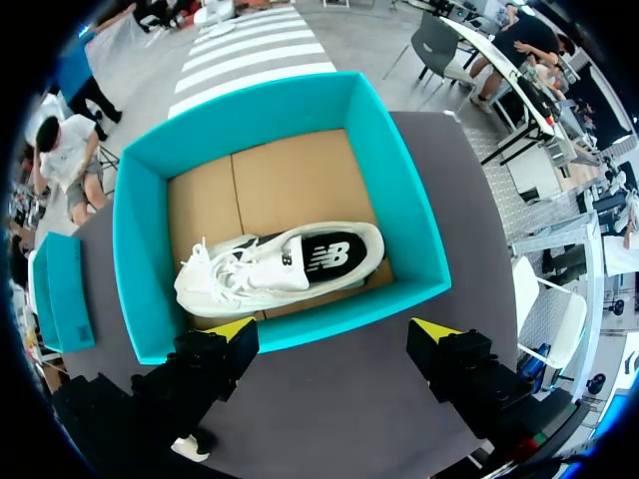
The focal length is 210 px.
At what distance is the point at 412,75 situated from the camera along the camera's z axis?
1.42 meters

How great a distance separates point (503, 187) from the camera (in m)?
1.34

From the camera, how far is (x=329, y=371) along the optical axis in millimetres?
296

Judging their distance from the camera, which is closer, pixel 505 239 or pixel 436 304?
pixel 436 304

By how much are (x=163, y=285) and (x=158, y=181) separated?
18.5 cm

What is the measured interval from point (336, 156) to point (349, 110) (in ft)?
0.28

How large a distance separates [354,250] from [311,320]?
10.6 cm

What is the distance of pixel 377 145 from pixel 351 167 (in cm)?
9.1

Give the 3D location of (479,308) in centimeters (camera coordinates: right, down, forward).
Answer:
(29.7, 12.9, 34.0)

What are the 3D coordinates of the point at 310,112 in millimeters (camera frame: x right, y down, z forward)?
(-37, -207, 278)

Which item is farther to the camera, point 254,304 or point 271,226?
point 271,226

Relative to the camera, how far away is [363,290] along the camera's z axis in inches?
12.33

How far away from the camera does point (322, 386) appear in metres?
0.29

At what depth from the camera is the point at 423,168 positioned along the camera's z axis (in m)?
0.36

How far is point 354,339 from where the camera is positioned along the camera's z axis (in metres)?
0.31

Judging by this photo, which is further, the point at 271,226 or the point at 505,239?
the point at 505,239

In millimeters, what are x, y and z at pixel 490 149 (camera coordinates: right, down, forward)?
(1449, -891, 1389)

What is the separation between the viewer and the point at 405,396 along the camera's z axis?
30.1 cm

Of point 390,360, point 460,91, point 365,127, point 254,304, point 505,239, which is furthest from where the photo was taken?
point 460,91

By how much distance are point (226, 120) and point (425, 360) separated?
338mm

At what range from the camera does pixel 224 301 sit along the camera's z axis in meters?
0.21

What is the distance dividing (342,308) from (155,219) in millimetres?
323

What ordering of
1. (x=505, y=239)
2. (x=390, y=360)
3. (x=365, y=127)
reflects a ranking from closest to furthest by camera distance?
1. (x=365, y=127)
2. (x=390, y=360)
3. (x=505, y=239)
